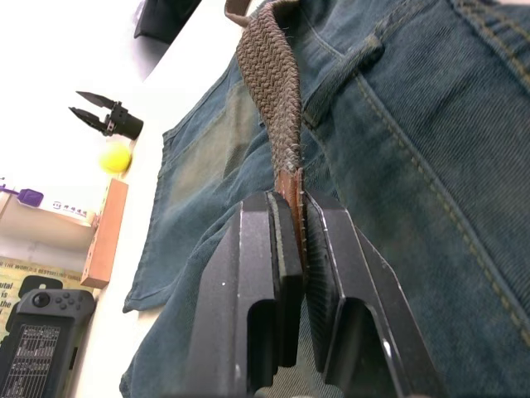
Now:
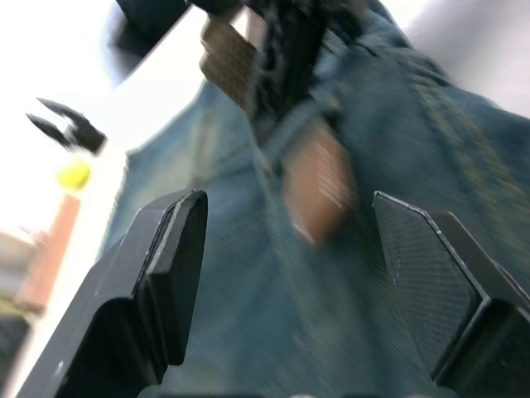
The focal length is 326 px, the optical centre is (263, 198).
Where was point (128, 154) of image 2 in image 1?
[166, 136]
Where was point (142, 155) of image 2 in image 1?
[179, 135]
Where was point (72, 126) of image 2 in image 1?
[111, 115]
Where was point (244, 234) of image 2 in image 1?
hidden
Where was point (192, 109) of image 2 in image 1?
[224, 81]
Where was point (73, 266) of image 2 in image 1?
[128, 244]
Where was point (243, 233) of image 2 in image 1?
hidden
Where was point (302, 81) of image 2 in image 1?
moved
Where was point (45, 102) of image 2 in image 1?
[85, 95]
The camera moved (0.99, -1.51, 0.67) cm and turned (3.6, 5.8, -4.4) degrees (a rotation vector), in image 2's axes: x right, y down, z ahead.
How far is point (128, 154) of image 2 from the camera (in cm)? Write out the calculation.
In image 1: (166, 136)
Lens distortion: small
Without the rotation = (166, 136) rotated by (-3.6, -5.8, 4.4) degrees = (135, 146)
Disparity in y = 146 - 154 = -8 px, too small to triangulate
Depth: about 51.2 cm
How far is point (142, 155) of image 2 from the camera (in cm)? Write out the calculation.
In image 1: (179, 135)
Lens distortion: small
Without the rotation = (179, 135) rotated by (-3.6, -5.8, 4.4) degrees = (148, 147)
Disparity in y = 147 - 155 = -8 px, too small to triangulate
Depth: about 46.0 cm
